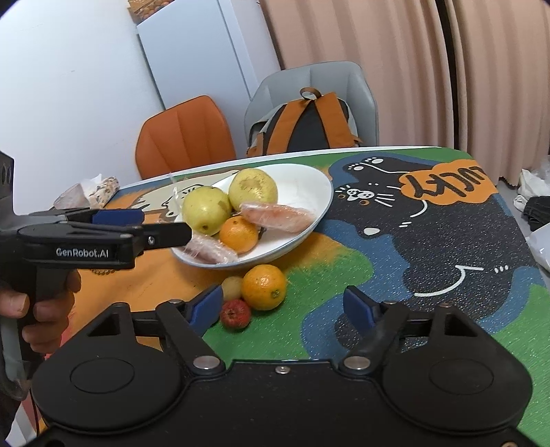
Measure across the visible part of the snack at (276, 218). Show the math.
Actual size ≈ 2.7 cm
Edges: (275, 229), (279, 204)
Size in the image = √((279 - 275)² + (229 - 204)²) = 25 px
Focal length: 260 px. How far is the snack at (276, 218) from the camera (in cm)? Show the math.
Distance = focal length · actual size / size in the image = 260 · 2.7 / 25 = 28.1 cm
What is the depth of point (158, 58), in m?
0.964
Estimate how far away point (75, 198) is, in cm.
38.2
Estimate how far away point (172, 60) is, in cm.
96.4
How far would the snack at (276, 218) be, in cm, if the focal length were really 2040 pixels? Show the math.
Distance = focal length · actual size / size in the image = 2040 · 2.7 / 25 = 220.3 cm
